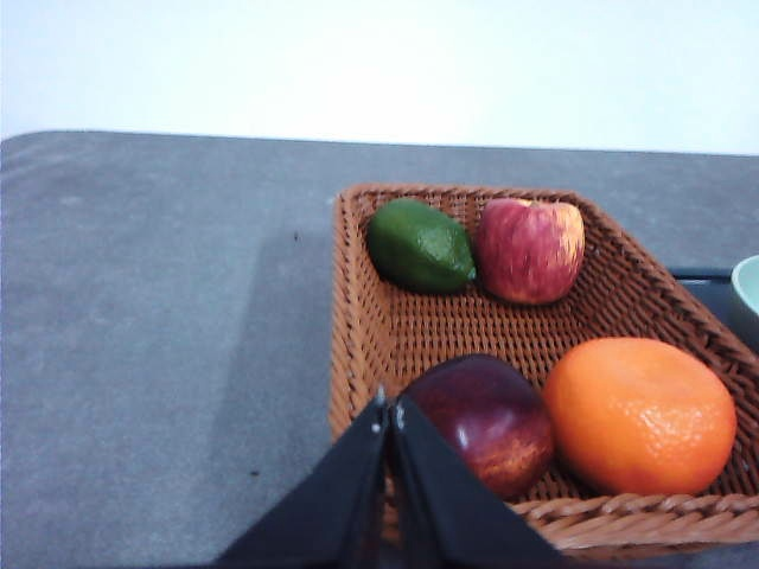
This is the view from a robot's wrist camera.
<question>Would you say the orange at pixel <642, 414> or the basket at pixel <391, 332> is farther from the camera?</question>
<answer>the basket</answer>
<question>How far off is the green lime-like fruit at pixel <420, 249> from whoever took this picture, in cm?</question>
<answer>roughly 35.1cm</answer>
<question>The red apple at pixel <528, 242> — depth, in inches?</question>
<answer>roughly 13.2in</answer>
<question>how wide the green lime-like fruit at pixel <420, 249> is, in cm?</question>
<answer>roughly 8.0cm</answer>
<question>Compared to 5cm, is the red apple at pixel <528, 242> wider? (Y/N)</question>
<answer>Y</answer>
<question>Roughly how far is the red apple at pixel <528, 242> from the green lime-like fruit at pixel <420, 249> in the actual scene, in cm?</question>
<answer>roughly 6.8cm</answer>
